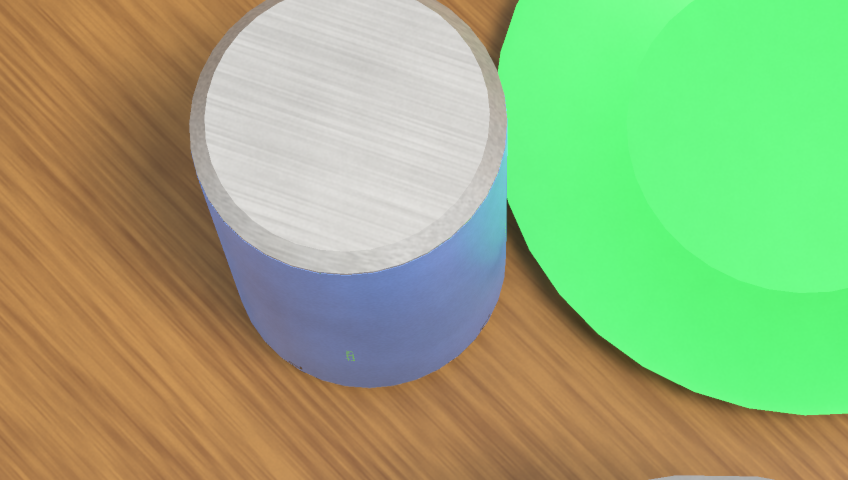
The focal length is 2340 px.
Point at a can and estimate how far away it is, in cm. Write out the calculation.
Pixel: (357, 182)
Edges: (204, 194), (506, 194)
Size in the image = 506 - 204 = 302 px
Real size ~ 7.4 cm
Depth = focal length * real size / size in the image = 2340 * 7.4 / 302 = 57.3 cm
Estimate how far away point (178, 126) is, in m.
0.66
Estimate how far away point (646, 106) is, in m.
0.65
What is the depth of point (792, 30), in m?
0.66
